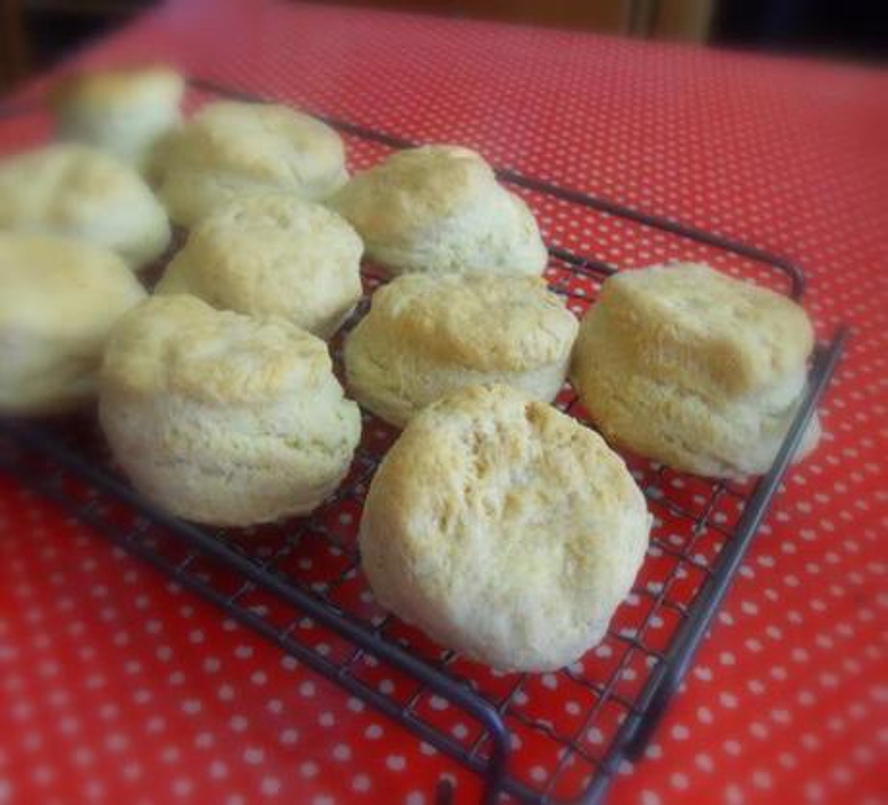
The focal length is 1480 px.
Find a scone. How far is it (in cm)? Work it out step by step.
Position in the image: (502, 529)
Edges: (394, 448), (610, 610)
Size in the image = sqrt((610 - 394)**2 + (610 - 448)**2) = 270 px
Actual size ~ 6.0 cm
Distance from the camera = focal length * actual size / size in the image = 1480 * 6.0 / 270 = 32.9 cm
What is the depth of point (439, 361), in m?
0.378
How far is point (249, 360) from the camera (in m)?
0.354
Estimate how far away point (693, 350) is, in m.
0.380
